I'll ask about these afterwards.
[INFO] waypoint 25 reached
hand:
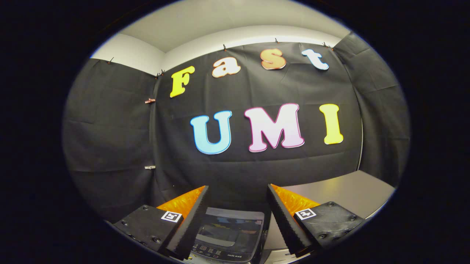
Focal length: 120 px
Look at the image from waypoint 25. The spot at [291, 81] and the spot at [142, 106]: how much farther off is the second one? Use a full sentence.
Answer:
The camera's distance to the spot at [142, 106] is greater than its distance to the spot at [291, 81] by 0.166 m.
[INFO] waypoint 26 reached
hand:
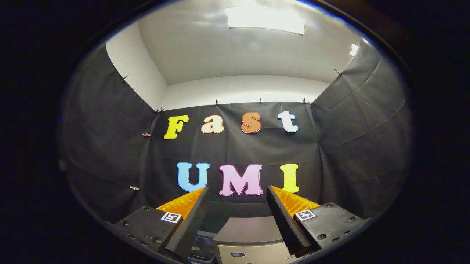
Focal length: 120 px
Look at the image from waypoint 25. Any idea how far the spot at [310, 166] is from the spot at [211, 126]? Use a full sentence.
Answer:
Measured point to point, the spot at [310, 166] and the spot at [211, 126] are 0.730 m apart.
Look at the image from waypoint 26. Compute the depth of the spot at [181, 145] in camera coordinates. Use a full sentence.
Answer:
The depth of the spot at [181, 145] is 1.121 m.
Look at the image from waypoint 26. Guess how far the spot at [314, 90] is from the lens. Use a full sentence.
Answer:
The photo places the spot at [314, 90] at a depth of 2.039 m.
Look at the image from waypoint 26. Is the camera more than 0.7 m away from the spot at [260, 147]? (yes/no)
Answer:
yes
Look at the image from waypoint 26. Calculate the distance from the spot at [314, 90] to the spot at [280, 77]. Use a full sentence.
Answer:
The actual distance between the spot at [314, 90] and the spot at [280, 77] is close to 0.830 m.
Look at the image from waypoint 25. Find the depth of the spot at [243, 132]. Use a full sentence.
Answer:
The spot at [243, 132] has a depth from the camera of 0.771 m.
